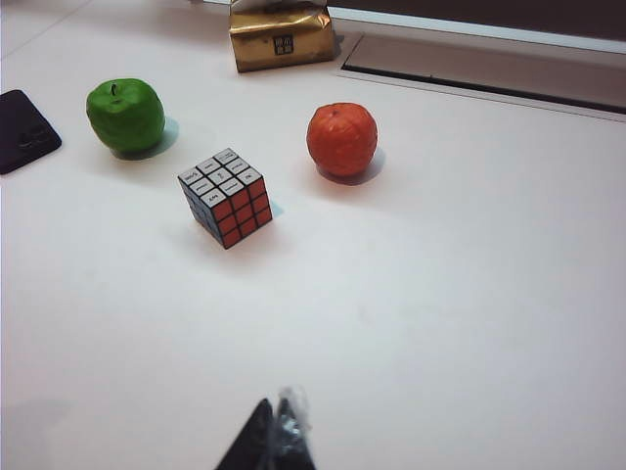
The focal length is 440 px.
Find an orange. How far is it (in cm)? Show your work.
Location: (342, 134)
Endpoints: (342, 103), (342, 176)
Apparent size = 176 − 103 = 73 px
Actual size ≈ 7.1 cm
Distance = focal length × actual size ÷ apparent size = 440 × 7.1 ÷ 73 = 42.8 cm
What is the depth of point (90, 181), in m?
0.496
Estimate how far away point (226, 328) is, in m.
0.367
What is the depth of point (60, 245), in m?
0.439
